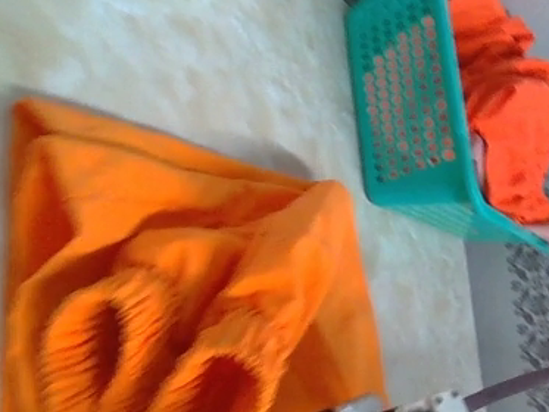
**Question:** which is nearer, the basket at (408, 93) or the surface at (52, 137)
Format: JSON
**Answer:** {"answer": "surface at (52, 137)"}

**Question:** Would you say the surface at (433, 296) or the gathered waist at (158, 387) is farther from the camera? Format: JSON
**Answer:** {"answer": "surface at (433, 296)"}

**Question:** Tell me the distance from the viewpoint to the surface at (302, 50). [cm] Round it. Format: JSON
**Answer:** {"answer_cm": 48}

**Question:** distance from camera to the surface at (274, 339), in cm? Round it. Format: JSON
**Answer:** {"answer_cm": 22}

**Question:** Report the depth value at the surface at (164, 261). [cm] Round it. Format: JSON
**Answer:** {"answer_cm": 23}

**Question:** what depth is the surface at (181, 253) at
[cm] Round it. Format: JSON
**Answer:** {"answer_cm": 24}

